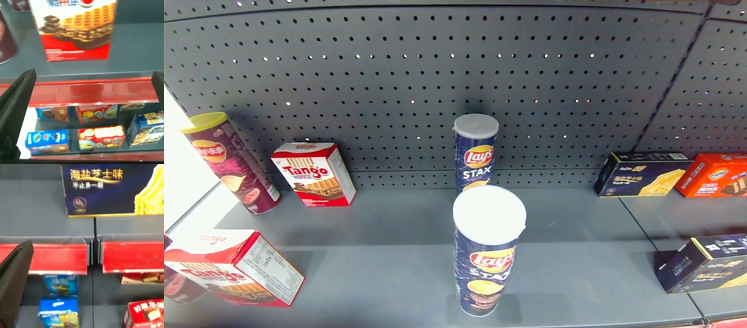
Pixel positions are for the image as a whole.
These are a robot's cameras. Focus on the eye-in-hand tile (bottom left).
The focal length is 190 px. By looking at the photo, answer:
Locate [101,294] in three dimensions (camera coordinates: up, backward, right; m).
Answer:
(-0.160, -0.614, 0.065)

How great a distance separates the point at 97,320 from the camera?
0.562 meters

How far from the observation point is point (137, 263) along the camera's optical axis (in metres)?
0.237

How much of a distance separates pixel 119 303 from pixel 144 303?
0.126 meters

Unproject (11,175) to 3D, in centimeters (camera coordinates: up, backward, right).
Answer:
(12.5, -34.1, -12.4)

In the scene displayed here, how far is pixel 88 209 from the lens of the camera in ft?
0.819

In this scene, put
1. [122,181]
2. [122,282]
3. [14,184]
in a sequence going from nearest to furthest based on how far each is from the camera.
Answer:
1. [122,181]
2. [14,184]
3. [122,282]

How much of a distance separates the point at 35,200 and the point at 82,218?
0.085 m

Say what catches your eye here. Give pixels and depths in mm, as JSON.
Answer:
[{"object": "dark blue biscuit box", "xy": [132, 182], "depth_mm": 220}, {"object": "red price strip", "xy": [53, 257], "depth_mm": 239}]

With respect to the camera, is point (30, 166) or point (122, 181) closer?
point (122, 181)

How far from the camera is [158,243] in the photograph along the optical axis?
0.224m

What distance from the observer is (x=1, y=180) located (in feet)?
1.089

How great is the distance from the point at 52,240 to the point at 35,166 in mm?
195

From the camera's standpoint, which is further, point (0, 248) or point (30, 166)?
point (30, 166)

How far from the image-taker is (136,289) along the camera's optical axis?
0.614 m

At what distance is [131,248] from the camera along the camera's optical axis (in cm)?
22.8

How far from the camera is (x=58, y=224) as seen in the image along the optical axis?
0.827ft

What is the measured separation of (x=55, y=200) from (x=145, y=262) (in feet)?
0.530
